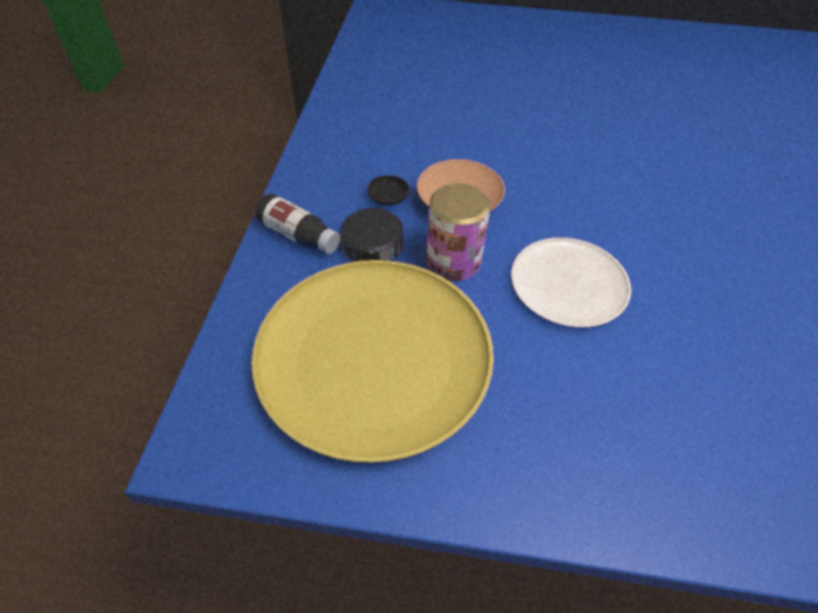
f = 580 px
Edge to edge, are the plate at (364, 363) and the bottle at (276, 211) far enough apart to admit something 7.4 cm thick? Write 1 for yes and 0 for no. 0
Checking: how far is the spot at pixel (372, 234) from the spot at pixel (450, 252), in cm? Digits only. 11.5
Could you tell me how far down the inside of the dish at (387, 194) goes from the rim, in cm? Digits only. 1.1
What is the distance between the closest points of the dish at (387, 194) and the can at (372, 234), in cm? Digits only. 3.3
